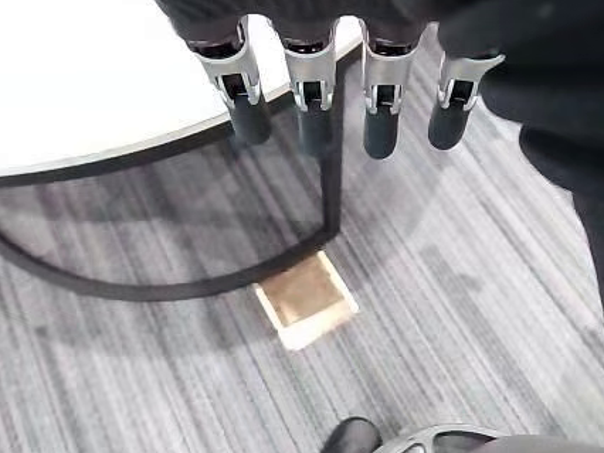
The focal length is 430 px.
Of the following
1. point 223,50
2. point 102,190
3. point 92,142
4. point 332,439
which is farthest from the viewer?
point 102,190

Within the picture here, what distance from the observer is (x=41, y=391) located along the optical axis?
55.4 centimetres

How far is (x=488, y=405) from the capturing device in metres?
0.506

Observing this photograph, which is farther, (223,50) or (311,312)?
(311,312)

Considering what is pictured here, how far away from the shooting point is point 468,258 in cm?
58.0

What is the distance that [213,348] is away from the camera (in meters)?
0.560

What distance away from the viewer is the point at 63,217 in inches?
25.18

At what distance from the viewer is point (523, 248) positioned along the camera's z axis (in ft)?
1.904

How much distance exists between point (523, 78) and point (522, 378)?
56.7cm

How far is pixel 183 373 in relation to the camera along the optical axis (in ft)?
1.810

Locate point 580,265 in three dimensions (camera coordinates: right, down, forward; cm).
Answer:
(40.0, 5.5, 56.6)

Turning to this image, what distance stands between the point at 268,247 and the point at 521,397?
390mm

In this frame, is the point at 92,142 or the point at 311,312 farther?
the point at 311,312

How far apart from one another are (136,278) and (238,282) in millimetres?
134

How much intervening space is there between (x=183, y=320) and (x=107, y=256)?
139 millimetres

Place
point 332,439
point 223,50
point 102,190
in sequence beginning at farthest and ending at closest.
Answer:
point 102,190
point 332,439
point 223,50

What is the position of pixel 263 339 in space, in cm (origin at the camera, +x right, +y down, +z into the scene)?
(-4.9, 14.7, 56.0)

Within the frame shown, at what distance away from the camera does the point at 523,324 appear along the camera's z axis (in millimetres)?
540

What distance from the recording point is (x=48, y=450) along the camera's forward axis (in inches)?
20.80

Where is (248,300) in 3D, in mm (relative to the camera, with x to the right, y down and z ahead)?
(-69, 100, 580)

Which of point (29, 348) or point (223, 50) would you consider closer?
point (223, 50)

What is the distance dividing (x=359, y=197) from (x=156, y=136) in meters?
0.396

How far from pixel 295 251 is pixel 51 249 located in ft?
1.055
